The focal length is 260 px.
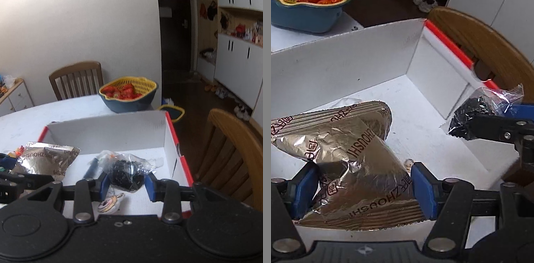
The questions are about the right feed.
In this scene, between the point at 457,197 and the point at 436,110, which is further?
the point at 436,110

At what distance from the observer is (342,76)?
328 millimetres

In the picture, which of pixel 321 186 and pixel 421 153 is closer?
pixel 321 186

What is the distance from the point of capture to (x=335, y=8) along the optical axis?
0.362 metres

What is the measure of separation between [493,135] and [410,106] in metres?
0.222

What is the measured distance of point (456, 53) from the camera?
0.323 meters

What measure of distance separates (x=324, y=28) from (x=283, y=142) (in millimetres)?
338

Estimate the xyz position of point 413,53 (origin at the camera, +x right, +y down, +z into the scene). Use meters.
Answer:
(0.018, -0.116, 0.388)

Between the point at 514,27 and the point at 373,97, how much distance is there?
66.00 inches

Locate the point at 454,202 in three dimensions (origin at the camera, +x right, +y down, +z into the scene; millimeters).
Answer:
(19, 25, 91)

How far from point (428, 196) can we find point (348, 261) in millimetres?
64

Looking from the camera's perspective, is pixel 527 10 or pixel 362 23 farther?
pixel 362 23

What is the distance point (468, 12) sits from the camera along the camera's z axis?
73.47 inches

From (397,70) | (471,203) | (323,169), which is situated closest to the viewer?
(471,203)

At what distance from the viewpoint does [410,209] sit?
14.3 centimetres

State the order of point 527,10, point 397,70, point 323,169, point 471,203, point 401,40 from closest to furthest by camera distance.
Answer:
1. point 471,203
2. point 323,169
3. point 401,40
4. point 397,70
5. point 527,10

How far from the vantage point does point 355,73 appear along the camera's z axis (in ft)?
1.122

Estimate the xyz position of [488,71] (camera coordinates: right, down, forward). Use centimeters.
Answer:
(20.7, -13.7, 60.0)

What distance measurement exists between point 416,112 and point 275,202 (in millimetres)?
317

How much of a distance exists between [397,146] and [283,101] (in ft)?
0.507

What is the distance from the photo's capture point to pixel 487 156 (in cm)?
35.5

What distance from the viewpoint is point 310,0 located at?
382 mm

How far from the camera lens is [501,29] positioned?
5.715 ft
